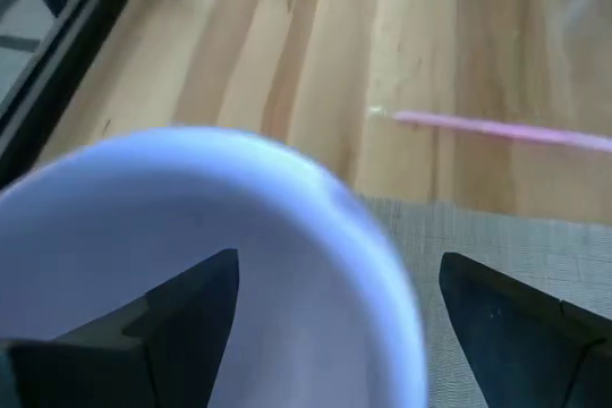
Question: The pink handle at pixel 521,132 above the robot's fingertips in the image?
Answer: Yes.

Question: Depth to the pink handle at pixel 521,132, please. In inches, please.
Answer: Its depth is about 8.7 inches.

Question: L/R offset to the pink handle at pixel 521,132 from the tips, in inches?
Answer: Best guess: 4.5 inches right.

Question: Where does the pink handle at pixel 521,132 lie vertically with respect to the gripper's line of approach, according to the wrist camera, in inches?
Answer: The pink handle at pixel 521,132 is 0.9 inches up.

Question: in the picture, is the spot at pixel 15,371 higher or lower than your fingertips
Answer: In the picture, the spot at pixel 15,371 appears lower than the fingertips.

